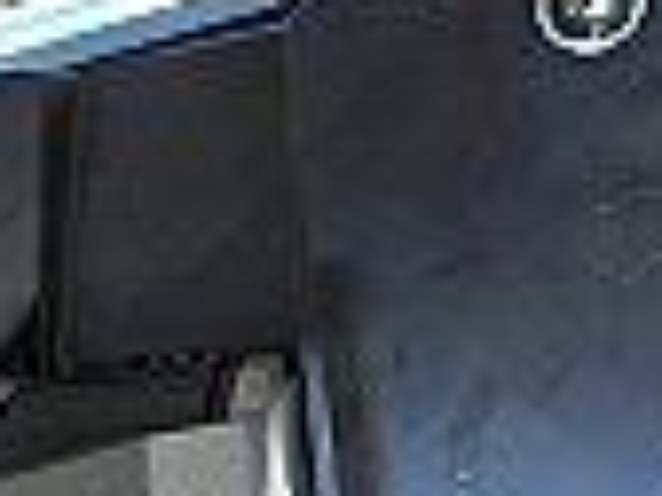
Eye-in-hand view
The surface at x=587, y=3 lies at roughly forty-one centimetres from the camera.
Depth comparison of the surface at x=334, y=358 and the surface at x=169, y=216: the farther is the surface at x=169, y=216.
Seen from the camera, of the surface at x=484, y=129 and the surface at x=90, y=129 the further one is the surface at x=90, y=129.
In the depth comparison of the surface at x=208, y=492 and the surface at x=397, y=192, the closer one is the surface at x=208, y=492.
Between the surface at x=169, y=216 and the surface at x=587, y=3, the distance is twenty-eight centimetres.
